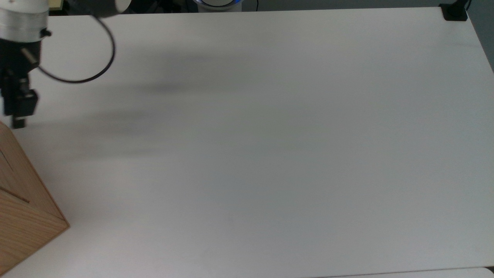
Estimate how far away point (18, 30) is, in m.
0.50
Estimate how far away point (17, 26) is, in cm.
49.5
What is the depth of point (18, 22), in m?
0.49
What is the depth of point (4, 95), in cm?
61.3
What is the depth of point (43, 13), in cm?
51.3
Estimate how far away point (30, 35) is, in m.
0.52
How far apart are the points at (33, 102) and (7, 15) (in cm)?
14.2
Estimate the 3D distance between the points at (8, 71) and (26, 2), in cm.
13.9
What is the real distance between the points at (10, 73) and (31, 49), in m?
0.06
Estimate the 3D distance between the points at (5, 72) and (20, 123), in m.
0.09
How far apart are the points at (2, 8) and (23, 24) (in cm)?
3.0
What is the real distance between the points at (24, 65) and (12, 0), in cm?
10.6
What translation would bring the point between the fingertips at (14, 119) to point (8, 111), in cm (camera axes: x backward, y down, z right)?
-0.4, -1.5, -1.2
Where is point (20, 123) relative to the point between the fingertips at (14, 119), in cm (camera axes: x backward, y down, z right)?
2.1, 0.8, 2.5
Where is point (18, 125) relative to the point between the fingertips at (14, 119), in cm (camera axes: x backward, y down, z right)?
2.2, 1.2, 2.3
